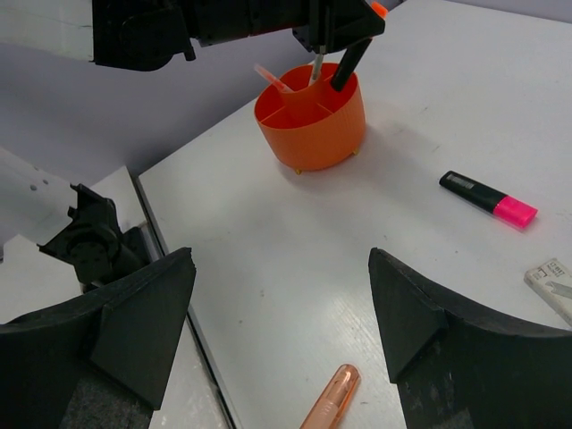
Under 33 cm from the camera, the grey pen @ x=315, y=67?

nope

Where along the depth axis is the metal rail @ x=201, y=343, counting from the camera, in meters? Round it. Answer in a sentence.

The metal rail @ x=201, y=343 is at a depth of 0.40 m.

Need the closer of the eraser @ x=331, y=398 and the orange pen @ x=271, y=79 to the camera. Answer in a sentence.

In the depth comparison of the eraser @ x=331, y=398 and the orange pen @ x=271, y=79, the closer one is the eraser.

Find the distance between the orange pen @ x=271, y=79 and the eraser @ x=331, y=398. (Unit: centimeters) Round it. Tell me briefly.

Straight-line distance, the orange pen @ x=271, y=79 to the eraser @ x=331, y=398: 36 cm.

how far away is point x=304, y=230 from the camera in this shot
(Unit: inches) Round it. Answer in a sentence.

The depth of point x=304, y=230 is 18 in.

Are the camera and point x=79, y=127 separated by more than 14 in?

yep

